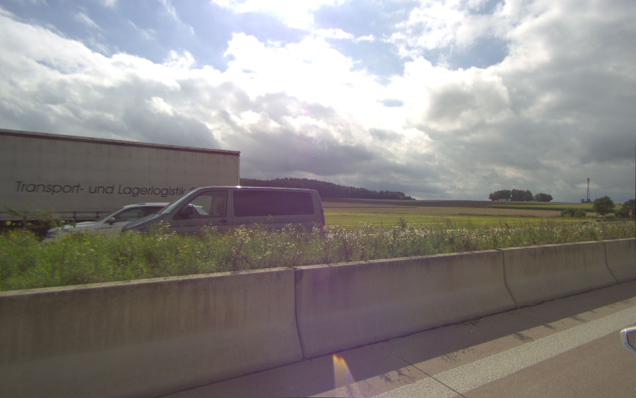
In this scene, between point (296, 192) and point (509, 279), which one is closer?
point (509, 279)

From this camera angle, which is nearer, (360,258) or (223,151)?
(360,258)

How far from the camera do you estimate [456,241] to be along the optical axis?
516 centimetres

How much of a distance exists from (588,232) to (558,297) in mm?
2496

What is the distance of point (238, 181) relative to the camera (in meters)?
14.5

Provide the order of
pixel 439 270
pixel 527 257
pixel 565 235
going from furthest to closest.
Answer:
pixel 565 235, pixel 527 257, pixel 439 270

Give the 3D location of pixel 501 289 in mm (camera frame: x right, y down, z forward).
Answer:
(2700, 1258, 4868)

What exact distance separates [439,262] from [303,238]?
2.33 meters

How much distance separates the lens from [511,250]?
204 inches

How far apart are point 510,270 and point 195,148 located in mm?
12190

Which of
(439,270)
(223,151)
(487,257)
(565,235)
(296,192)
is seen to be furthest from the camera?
(223,151)

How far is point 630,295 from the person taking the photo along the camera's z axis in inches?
218

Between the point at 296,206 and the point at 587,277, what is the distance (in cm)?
669

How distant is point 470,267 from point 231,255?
3308 millimetres

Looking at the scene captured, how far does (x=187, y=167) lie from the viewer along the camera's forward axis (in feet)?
44.2

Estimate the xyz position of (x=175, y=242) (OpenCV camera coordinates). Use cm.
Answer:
(-183, 49, 410)

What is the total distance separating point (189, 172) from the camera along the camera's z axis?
13503 millimetres

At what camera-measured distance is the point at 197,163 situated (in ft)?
44.7

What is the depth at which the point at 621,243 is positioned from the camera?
727 centimetres

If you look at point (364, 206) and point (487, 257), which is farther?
point (364, 206)

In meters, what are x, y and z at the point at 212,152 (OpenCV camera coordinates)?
(-4.62, -2.04, 14.02)

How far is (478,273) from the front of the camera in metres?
4.75

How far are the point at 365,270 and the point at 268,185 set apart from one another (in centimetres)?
1195
